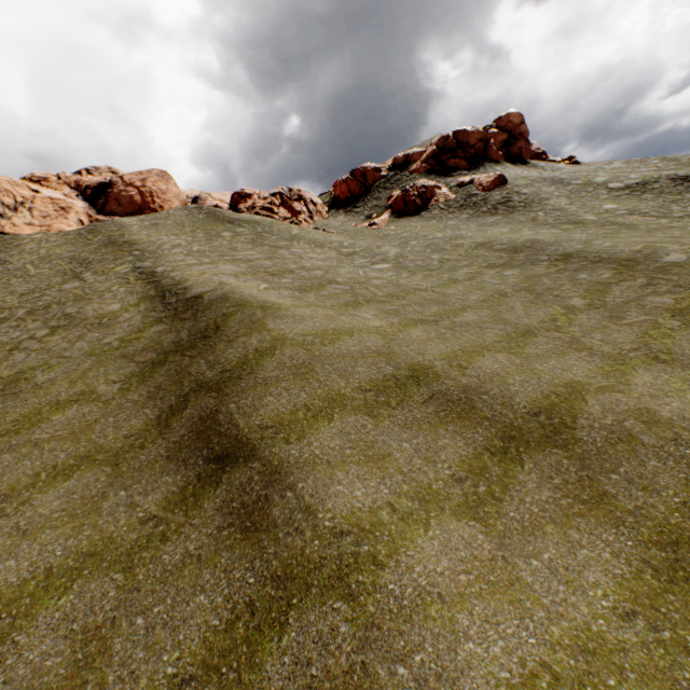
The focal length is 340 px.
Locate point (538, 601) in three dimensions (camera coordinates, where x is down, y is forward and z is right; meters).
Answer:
(4.13, 5.56, 3.12)

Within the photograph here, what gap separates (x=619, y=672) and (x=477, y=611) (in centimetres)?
187

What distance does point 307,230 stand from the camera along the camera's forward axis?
32.2m

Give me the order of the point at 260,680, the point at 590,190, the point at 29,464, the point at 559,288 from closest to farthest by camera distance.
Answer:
the point at 260,680, the point at 29,464, the point at 559,288, the point at 590,190

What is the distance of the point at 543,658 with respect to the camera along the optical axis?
15.6ft

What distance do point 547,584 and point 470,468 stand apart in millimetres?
2546

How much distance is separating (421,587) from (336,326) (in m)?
9.14

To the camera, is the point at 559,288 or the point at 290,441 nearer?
the point at 290,441

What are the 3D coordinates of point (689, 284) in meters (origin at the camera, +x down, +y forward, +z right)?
(-2.61, 14.78, 14.76)

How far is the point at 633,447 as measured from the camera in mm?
8031

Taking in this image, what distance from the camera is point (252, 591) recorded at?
5.83 meters

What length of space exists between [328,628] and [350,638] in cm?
36

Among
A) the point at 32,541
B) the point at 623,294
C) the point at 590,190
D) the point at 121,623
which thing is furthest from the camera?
the point at 590,190

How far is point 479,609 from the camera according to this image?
5336 millimetres

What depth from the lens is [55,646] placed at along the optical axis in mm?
5664

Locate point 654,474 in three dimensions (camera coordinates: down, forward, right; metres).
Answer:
(2.81, 7.45, 6.69)

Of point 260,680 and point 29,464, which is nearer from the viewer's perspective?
point 260,680

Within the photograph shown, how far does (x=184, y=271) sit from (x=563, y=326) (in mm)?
19528

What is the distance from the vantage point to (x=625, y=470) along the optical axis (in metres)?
7.60

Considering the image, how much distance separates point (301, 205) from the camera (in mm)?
43656

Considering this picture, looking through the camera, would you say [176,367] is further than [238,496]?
Yes

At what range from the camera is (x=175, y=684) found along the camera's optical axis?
504 cm

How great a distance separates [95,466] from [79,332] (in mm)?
9043
